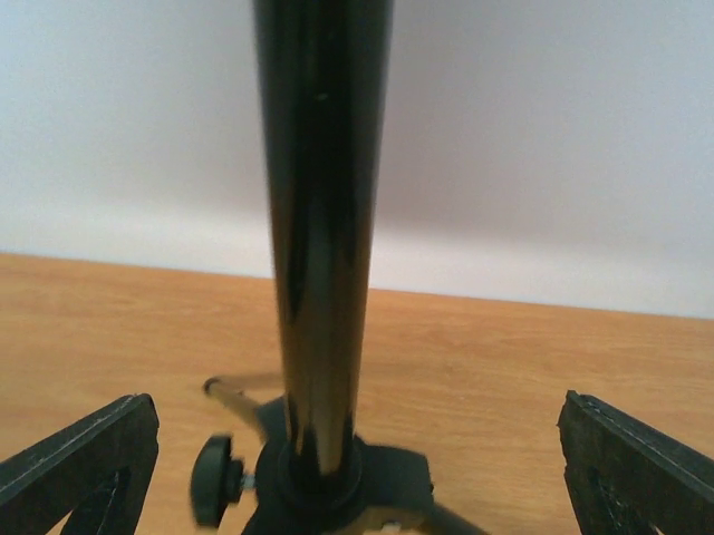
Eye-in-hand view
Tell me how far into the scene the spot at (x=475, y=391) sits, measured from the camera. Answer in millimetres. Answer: 454 millimetres
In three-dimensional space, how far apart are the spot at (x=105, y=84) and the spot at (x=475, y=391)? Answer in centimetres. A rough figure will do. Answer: 49 centimetres
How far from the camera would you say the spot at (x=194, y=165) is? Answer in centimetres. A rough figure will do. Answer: 49 centimetres
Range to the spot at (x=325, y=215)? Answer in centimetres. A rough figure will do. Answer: 7 centimetres
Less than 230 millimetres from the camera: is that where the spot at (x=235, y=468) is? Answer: Yes
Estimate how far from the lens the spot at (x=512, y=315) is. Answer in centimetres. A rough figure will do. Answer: 54 centimetres
